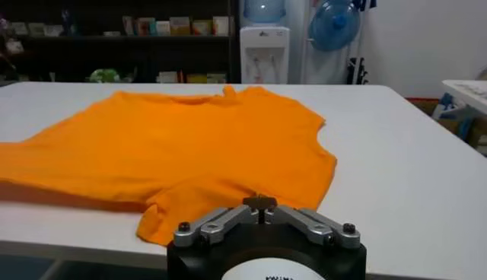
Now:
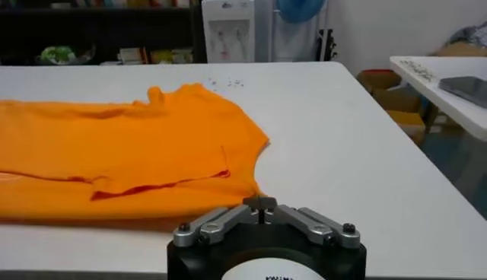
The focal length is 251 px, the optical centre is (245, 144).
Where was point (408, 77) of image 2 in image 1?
[467, 99]
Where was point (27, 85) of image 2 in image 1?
[96, 98]
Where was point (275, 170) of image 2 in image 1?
[349, 180]
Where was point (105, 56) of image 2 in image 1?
[145, 79]
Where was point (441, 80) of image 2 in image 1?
out of view
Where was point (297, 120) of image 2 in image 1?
[358, 136]
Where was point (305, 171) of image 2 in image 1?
[380, 182]
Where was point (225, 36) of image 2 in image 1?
[260, 62]
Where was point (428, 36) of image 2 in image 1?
[463, 66]
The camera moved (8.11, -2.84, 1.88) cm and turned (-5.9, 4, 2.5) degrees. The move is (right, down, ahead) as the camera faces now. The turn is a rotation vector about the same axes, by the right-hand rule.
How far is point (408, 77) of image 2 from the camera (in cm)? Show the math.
Match in image 1: (467, 99)
Lens distortion: small
Corrected for the turn = (467, 99) rotated by (5.9, -4, -2.5) degrees = (440, 66)
Parallax in x = 440 - 408 = 32 px
Pixels from centre = 440 - 245 = 195 px
Depth = (focal length * move right - pixels from centre * move ahead) / parallax = (251 * 8.11 - 195 * 1.88) / 32 = (2035.61 - 366.6) / 32 = 1669.01 / 32 = 52.2 cm
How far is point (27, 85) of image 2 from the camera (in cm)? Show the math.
Match in image 1: (96, 98)
Lens distortion: small
Corrected for the turn = (96, 98) rotated by (5.9, -4, -2.5) degrees = (65, 75)
Parallax in x = 65 - 27 = 38 px
Pixels from centre = 65 - 245 = -180 px
Depth = (focal length * move right - pixels from centre * move ahead) / parallax = (251 * 8.11 - (-180) * 1.88) / 38 = (2035.61 - (-338.4)) / 38 = 2374.01 / 38 = 62.5 cm
